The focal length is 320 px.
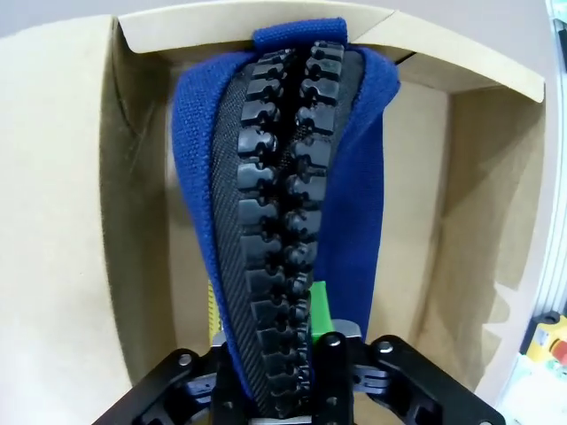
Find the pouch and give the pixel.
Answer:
(355, 229)

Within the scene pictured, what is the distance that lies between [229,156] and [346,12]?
0.062 metres

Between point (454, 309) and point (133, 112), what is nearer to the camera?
point (133, 112)

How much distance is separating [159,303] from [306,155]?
0.458ft

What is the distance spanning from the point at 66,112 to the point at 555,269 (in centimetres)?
64.4

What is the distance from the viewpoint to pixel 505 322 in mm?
140

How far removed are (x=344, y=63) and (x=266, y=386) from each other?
9.1 centimetres

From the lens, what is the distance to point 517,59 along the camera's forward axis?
0.592 feet

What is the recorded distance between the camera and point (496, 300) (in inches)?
5.79

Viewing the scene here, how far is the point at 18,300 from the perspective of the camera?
99 mm

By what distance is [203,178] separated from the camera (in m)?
0.072

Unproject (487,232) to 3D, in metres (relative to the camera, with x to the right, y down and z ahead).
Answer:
(0.115, 0.009, 0.157)

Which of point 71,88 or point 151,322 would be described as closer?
point 71,88

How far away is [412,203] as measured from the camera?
19.9 cm

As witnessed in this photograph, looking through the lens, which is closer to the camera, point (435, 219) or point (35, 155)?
point (35, 155)

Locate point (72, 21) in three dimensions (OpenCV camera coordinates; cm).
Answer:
(-7.2, -6.6, 7.7)

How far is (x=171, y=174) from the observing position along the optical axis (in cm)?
17.6

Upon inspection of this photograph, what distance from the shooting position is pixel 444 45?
9.1cm

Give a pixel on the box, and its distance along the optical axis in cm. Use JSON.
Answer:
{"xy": [62, 229], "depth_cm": 9.5}
